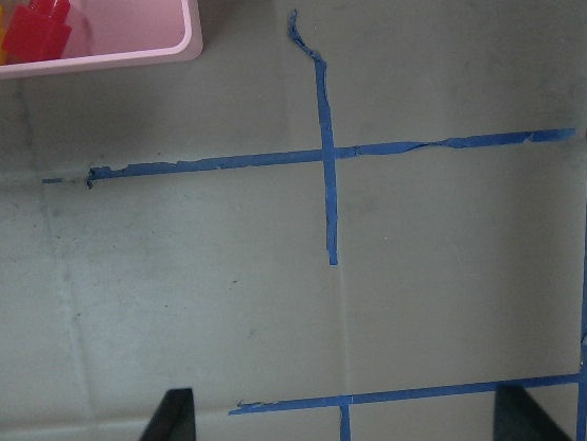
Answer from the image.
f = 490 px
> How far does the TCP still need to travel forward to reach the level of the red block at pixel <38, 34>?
I'd say 23.7 centimetres.
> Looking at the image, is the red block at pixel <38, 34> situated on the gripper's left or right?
Looks like left.
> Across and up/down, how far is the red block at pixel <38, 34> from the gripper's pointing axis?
Move the gripper 21.8 centimetres left and 17.6 centimetres up.
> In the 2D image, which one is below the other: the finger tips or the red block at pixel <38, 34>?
In the 2D image, the finger tips are below the red block at pixel <38, 34>.
